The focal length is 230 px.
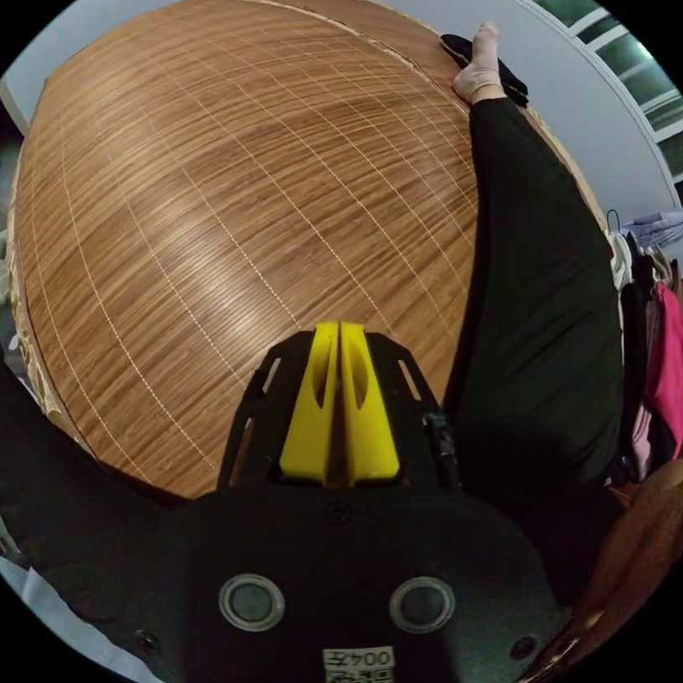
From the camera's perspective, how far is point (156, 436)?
0.632 feet

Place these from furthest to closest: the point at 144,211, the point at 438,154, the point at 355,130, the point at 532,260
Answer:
the point at 438,154
the point at 355,130
the point at 532,260
the point at 144,211

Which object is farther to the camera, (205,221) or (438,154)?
(438,154)

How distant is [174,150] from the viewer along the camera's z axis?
7.98 inches

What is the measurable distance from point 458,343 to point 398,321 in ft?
0.354

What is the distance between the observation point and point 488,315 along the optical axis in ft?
0.909

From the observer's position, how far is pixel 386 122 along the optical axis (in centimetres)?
30.0

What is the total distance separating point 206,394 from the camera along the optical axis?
0.214m

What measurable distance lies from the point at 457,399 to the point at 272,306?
10.15 inches

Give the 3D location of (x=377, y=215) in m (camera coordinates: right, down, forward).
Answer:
(0.049, -0.166, 0.282)

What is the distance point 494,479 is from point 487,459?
0.085 feet

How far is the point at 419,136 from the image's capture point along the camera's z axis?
318 mm

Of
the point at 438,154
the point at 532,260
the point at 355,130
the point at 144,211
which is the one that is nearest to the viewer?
the point at 144,211

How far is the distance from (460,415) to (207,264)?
0.344 m

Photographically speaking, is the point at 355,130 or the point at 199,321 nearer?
the point at 199,321

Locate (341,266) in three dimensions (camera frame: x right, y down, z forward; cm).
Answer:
(0.1, -8.6, 26.4)

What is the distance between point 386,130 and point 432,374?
15.96 inches

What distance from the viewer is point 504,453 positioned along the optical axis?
0.211 meters

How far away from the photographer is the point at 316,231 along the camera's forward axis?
0.257 metres

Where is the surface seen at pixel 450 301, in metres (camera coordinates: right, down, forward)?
(0.155, -0.055, 0.311)

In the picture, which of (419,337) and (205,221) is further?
(419,337)

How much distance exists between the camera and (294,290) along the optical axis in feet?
0.809

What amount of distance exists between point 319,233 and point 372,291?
93 millimetres
